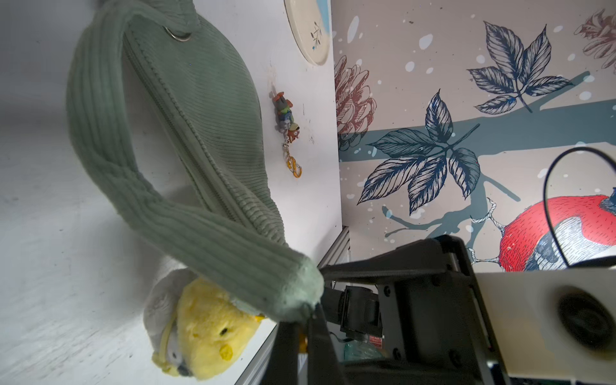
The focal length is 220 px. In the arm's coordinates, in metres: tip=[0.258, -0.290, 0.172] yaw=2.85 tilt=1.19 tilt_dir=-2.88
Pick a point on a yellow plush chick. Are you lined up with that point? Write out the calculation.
Yellow plush chick: pixel (207, 326)
Where the gripper would land if lowered straight down: (112, 264)
Offset right in the image ≈ 0.004 m
Offset up in the image ≈ -0.023 m
Image right, in the arm's axes = (cos(yaw), sin(yaw)) = (cos(2.85), sin(2.85)) = (-0.958, 0.287)
Image up, in the arm's axes = (-sin(yaw), cos(yaw)) = (-0.287, -0.958)
Move = offset right × image right + offset up × image up = 0.004 × (-0.958, 0.287) + (-0.023) × (-0.287, -0.958) = (0.003, 0.023) m
New position = tip + move = (0.258, -0.290) + (0.003, 0.023) = (0.261, -0.267) m
Distance to move = √(0.003² + 0.023²) = 0.023 m
Lined up (within 0.02 m)? 0.023 ≥ 0.02, so no
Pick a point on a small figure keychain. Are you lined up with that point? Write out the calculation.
Small figure keychain: pixel (286, 123)
Where the gripper would land if lowered straight down: (112, 264)
Offset right in the image ≈ 0.224 m
Offset up in the image ≈ 0.163 m
Image right, in the arm's axes = (cos(yaw), sin(yaw)) = (cos(2.85), sin(2.85)) = (-0.958, 0.287)
Image up, in the arm's axes = (-sin(yaw), cos(yaw)) = (-0.287, -0.958)
Move = offset right × image right + offset up × image up = 0.224 × (-0.958, 0.287) + 0.163 × (-0.287, -0.958) = (-0.261, -0.092) m
New position = tip + move = (0.258, -0.290) + (-0.261, -0.092) = (-0.003, -0.382) m
Distance to move = √((-0.261)² + (-0.092)²) = 0.277 m
Lined up (within 0.02 m)? 0.277 ≥ 0.02, so no
